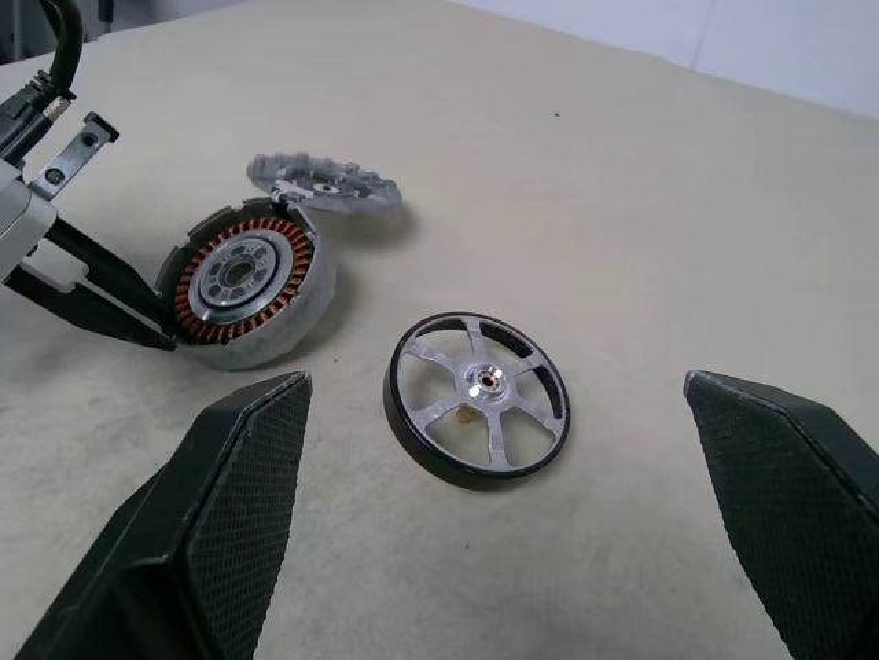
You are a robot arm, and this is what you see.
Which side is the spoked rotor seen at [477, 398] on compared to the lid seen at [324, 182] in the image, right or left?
right
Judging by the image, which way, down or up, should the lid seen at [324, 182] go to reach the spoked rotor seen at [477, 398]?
down
